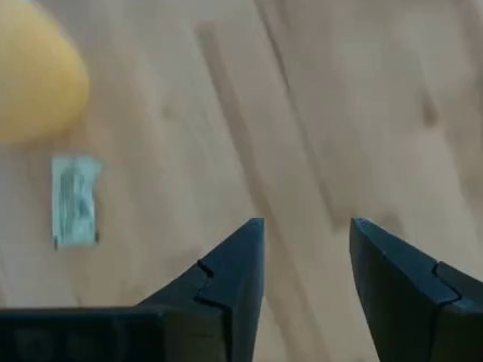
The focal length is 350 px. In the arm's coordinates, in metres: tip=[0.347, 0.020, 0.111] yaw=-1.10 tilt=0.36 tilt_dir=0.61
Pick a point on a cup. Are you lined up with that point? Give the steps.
Cup: pixel (2, 82)
Spot straight below the gripper: (306, 204)
Error right in the picture ≈ -0.125 m
Error up in the picture ≈ 0.056 m
Picture right, in the arm's axes = (cos(yaw), sin(yaw)) = (cos(-1.10), sin(-1.10)) = (0.454, -0.891)
Picture up, in the arm's axes = (-sin(yaw), cos(yaw)) = (0.891, 0.454)
Move = error right · picture right + error up · picture up = -0.125 · (0.454, -0.891) + 0.056 · (0.891, 0.454) = (-0.007, 0.137) m
Target = tip + move = (0.347, 0.020) + (-0.007, 0.137) = (0.340, 0.157) m
Length of the move = √((-0.007)² + 0.137²) = 0.137 m
Lined up (within 0.02 m)? 0.137 ≥ 0.02, so no
